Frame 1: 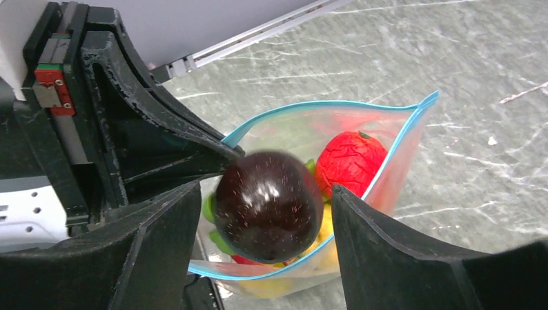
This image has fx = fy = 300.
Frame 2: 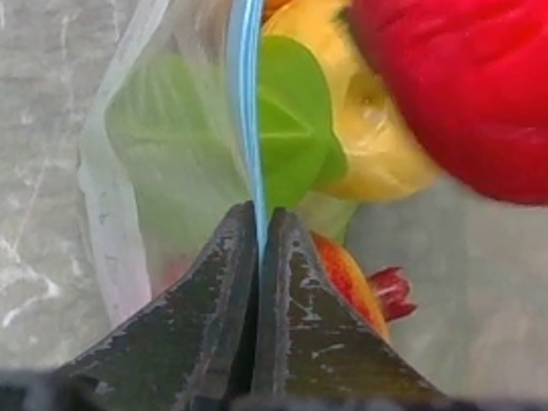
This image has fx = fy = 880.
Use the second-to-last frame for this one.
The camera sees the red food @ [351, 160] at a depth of 25.0 cm.
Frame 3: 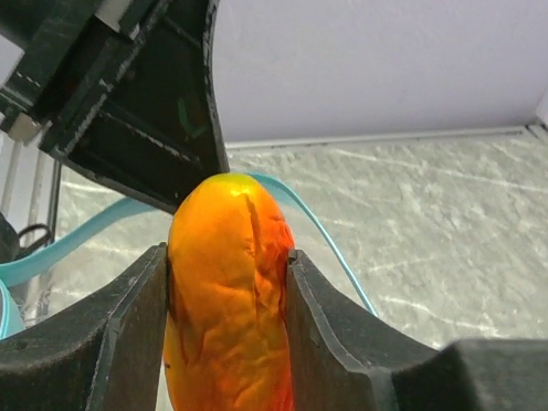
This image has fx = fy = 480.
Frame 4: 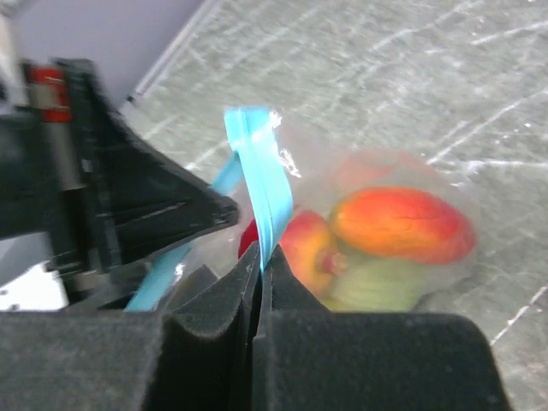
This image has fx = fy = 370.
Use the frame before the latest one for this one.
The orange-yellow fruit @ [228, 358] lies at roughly 13.1 cm from the camera.
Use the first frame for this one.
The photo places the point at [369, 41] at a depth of 49.9 cm.
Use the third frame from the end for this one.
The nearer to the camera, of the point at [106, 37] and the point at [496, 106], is the point at [496, 106].
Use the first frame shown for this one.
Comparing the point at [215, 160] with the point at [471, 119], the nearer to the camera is the point at [215, 160].
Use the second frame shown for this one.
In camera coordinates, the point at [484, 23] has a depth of 9.8 cm.
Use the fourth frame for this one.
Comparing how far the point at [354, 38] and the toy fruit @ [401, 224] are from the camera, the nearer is the toy fruit @ [401, 224].
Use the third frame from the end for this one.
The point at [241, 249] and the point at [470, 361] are 30.1 cm apart.
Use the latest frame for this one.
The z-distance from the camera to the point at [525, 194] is 33.1 cm.
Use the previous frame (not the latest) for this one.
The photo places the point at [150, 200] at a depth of 19.0 cm.
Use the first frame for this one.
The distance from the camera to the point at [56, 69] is 10.3 cm.
